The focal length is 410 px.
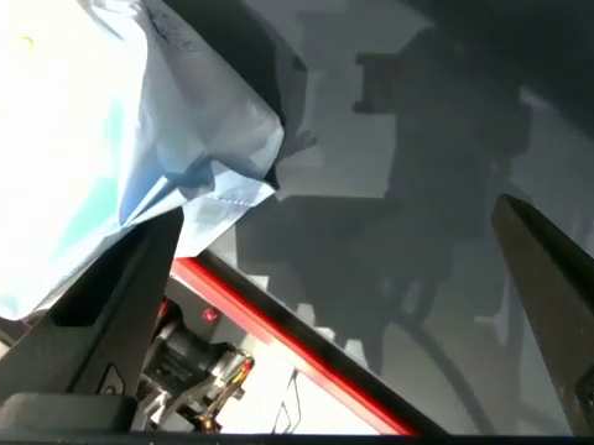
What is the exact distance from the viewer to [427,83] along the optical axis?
0.169 m

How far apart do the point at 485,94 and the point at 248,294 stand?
13.2cm

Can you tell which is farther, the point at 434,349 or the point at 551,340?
the point at 434,349

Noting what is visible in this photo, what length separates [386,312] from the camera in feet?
0.567

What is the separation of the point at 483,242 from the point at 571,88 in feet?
0.237

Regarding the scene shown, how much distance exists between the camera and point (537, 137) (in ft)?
0.539

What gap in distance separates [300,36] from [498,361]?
161mm

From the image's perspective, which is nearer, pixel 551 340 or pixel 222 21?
pixel 551 340

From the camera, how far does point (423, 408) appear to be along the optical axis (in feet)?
0.564

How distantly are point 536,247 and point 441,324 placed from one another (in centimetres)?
7.9

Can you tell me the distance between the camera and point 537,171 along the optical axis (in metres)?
0.164

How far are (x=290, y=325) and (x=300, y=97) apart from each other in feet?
0.329

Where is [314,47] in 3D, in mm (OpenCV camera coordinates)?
(8, -75, 174)

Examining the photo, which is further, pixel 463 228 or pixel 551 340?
pixel 463 228

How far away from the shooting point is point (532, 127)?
164mm

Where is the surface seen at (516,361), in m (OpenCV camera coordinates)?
(0.091, 0.058, 0.166)

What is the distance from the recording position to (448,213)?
0.554ft

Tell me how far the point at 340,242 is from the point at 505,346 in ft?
0.264

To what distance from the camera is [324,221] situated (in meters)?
0.175

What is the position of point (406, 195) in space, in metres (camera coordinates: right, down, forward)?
(0.046, -0.011, 0.171)

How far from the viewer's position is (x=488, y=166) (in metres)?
0.167
